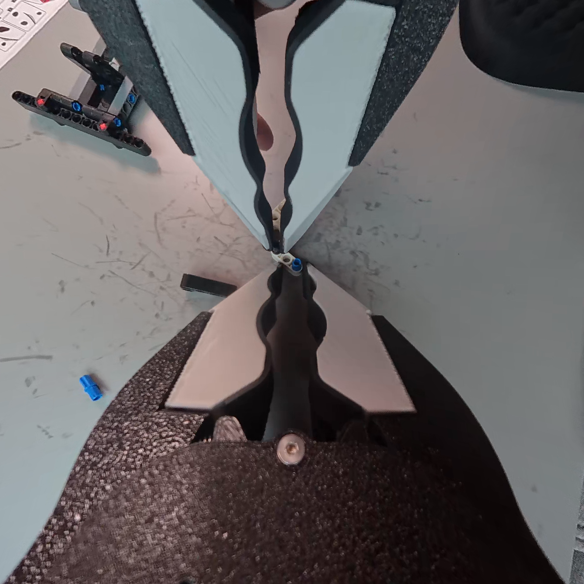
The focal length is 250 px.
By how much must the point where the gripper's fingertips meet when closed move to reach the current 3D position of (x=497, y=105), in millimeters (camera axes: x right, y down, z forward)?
(152, -123, 28)

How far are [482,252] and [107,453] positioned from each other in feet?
0.664

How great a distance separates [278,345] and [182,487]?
10.0cm

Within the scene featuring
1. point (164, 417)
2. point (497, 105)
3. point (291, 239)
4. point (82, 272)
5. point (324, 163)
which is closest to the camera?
point (164, 417)

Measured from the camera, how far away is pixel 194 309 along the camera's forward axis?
15.0cm

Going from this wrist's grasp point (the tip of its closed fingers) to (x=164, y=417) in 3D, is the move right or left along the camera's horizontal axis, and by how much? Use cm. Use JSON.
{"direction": "left", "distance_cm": 3.2}

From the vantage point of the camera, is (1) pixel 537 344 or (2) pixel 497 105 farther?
(2) pixel 497 105

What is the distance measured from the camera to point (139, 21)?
0.063m

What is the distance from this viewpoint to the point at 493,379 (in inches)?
5.53

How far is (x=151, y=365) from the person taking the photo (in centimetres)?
7.5

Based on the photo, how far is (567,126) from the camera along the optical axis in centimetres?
17.7

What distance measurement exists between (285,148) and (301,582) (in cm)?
20.0

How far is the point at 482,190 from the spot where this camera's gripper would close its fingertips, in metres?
0.141

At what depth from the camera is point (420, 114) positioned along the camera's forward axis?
0.180 meters

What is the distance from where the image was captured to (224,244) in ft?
0.521

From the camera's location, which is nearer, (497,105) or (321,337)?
(321,337)

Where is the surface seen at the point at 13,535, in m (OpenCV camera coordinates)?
(-0.141, 0.123, 0.124)

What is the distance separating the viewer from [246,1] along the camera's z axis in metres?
0.080

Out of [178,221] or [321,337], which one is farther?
[178,221]

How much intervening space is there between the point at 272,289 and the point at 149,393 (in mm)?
68

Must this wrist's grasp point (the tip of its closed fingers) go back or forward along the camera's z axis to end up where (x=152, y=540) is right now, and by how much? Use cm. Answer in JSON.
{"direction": "back", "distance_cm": 11.3}

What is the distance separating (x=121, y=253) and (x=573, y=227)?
294 mm

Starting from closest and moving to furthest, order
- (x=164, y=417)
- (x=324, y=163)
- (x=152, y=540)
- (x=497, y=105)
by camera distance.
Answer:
(x=152, y=540) → (x=164, y=417) → (x=324, y=163) → (x=497, y=105)

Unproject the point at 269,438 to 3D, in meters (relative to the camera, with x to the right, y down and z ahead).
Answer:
(-0.012, 0.080, 0.134)

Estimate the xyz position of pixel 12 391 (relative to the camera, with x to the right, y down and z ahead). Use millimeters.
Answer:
(-159, 56, 139)

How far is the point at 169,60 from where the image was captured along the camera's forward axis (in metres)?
0.070

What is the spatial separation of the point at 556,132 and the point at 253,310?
25.1 cm
